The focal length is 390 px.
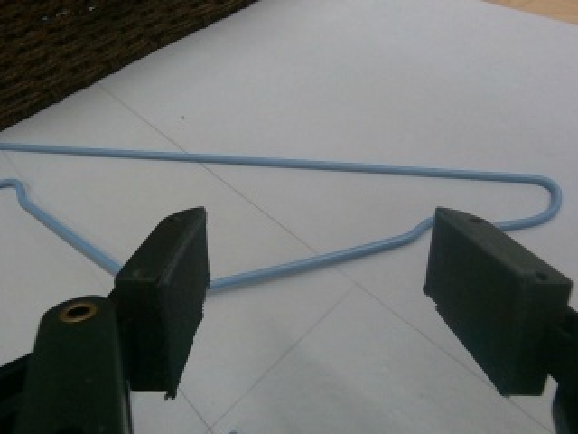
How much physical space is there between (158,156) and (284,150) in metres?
0.086

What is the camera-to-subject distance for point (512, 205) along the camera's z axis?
0.704ft

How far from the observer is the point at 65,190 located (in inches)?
10.06

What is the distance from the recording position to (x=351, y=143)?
0.843 feet

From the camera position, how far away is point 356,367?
16.9 centimetres

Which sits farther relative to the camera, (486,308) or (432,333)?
(432,333)

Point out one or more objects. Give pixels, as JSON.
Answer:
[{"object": "hanger", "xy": [262, 161]}]

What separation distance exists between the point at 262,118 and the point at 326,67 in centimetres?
7.6

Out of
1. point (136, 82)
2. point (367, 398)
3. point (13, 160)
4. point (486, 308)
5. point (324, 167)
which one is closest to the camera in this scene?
point (486, 308)

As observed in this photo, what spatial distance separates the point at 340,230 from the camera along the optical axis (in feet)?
0.705

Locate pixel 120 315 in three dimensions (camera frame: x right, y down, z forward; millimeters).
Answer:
(-30, 18, 70)

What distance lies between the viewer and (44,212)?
24.2cm

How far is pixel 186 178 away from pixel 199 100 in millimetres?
84

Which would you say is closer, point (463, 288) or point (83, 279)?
point (463, 288)

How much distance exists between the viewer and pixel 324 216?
0.222m

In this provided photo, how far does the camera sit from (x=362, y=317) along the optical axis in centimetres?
18.3

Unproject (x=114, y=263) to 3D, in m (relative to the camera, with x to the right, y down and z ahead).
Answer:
(-0.096, 0.025, 0.214)

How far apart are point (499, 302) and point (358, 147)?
189 mm
